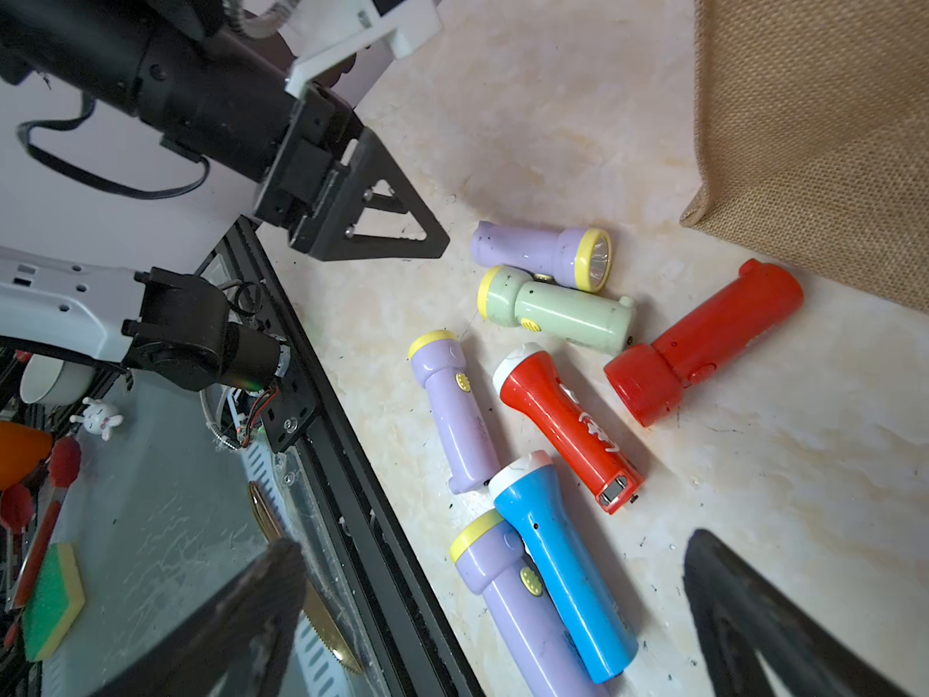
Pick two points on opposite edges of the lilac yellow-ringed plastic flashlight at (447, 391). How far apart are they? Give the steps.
Physical size ≈ 12.1 cm
Endpoints: (429, 333), (478, 487)
Size in the image = √((478 - 429)² + (487 - 333)²) = 162 px
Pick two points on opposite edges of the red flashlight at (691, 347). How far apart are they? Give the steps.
Physical size ≈ 12.2 cm
Endpoints: (622, 399), (791, 275)
Size in the image = √((791 - 622)² + (399 - 275)²) = 210 px
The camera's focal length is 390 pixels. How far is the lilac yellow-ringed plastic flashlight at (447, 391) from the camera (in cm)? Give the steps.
Depth = focal length · physical size / size in the image = 390 · 12.1 / 162 = 29.1 cm
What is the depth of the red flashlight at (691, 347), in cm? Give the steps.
Depth = focal length · physical size / size in the image = 390 · 12.2 / 210 = 22.7 cm
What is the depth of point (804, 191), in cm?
23.5
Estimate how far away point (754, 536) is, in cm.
22.9
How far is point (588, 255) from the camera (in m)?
0.286
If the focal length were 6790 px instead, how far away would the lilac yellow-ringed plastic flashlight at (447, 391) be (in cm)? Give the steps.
Depth = focal length · physical size / size in the image = 6790 · 12.1 / 162 = 507.2 cm
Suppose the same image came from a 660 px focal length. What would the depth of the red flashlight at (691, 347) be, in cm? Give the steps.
Depth = focal length · physical size / size in the image = 660 · 12.2 / 210 = 38.3 cm
